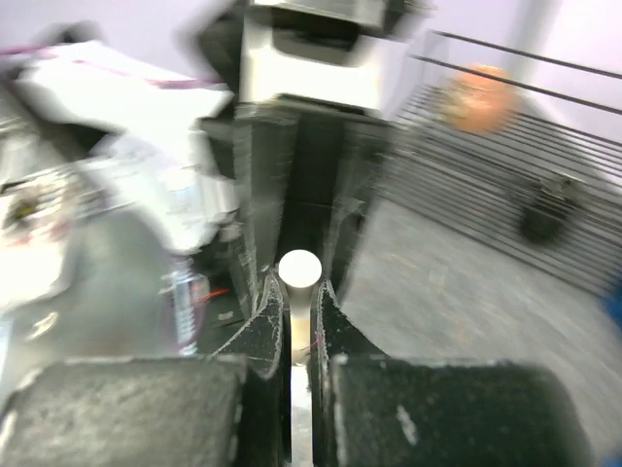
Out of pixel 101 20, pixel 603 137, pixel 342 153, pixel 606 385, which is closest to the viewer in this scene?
pixel 342 153

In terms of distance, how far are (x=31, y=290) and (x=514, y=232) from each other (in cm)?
90.9

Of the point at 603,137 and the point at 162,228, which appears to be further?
the point at 603,137

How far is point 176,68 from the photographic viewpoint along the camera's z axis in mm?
681

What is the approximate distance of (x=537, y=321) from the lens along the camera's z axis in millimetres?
594

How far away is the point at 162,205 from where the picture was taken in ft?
1.705

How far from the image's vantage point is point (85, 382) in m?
0.034

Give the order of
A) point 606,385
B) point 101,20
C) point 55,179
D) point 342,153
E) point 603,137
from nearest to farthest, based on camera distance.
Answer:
point 342,153, point 606,385, point 101,20, point 603,137, point 55,179

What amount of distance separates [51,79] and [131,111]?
8.8 cm

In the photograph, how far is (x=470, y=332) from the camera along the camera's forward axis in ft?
1.963

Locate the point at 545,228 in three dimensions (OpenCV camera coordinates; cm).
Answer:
(38.5, -1.0, 61.4)

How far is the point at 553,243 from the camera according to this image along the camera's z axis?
632 millimetres

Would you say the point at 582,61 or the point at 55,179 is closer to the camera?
the point at 582,61

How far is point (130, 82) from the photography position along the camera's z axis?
339mm

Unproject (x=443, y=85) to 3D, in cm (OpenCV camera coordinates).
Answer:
(31.4, -34.8, 88.1)

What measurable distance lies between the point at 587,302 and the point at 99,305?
851 millimetres

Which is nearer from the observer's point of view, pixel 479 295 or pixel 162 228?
pixel 162 228

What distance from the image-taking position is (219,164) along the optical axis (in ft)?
1.027

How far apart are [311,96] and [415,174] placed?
652mm

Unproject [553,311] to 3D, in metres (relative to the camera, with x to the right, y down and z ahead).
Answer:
(0.388, 0.123, 0.598)

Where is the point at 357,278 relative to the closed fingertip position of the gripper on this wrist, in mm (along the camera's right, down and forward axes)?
(87, 58, 527)

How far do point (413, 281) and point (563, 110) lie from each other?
541 mm

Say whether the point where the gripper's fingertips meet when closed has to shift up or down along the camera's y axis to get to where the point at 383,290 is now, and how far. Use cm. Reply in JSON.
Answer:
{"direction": "down", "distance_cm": 7.6}

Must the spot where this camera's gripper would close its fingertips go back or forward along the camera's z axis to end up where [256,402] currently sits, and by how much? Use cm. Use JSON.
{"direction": "back", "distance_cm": 10.4}

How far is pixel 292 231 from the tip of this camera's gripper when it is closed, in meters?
0.065

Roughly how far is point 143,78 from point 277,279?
0.293 meters

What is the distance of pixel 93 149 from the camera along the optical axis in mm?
439
